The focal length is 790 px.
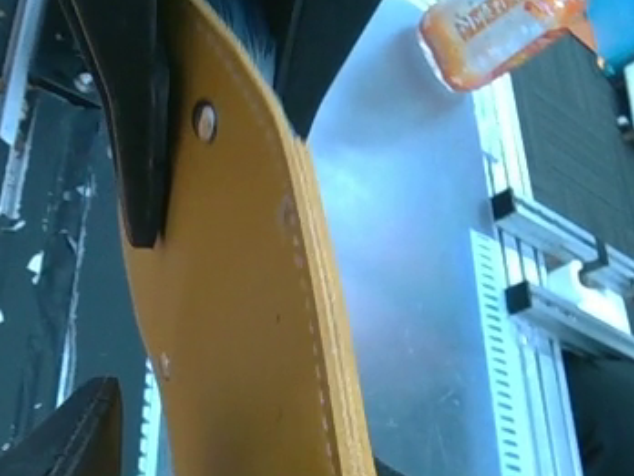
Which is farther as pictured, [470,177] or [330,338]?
[470,177]

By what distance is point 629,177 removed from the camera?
12.349ft

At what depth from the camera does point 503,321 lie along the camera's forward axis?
0.774 metres

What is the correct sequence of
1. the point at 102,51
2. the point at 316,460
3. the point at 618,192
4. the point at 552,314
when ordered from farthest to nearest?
1. the point at 618,192
2. the point at 552,314
3. the point at 102,51
4. the point at 316,460

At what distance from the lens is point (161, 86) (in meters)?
0.122

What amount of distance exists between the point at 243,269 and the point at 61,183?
0.407 metres

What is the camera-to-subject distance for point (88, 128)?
51.8cm

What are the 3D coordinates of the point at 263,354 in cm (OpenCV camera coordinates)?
(-0.7, 1.5, 9.7)

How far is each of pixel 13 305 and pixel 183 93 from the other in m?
0.342

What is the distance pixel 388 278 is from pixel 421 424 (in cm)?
12.6

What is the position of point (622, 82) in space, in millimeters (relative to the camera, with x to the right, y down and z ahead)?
(1453, -739, 4130)

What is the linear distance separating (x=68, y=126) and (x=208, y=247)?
421 mm

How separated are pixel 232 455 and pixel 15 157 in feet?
1.359

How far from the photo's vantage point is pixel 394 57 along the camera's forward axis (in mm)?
847

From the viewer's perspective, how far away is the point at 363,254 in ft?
2.190

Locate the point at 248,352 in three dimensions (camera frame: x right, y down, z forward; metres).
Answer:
(-0.009, 0.015, 0.102)

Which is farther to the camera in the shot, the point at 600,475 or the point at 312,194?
the point at 600,475

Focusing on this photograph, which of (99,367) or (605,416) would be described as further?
(605,416)

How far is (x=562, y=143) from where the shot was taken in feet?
11.148

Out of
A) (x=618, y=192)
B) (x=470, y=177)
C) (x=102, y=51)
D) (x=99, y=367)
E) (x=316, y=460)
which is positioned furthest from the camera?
(x=618, y=192)

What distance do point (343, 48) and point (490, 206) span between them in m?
0.748

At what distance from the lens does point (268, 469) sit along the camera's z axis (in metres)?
0.090

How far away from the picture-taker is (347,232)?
66.5 centimetres
